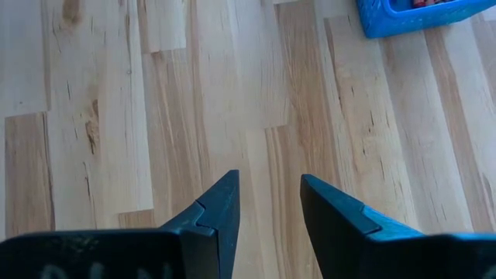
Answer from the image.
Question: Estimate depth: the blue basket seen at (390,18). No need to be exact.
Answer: Approx. 0.18 m.

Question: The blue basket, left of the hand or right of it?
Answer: Right.

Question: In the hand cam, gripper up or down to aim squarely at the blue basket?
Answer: Up.

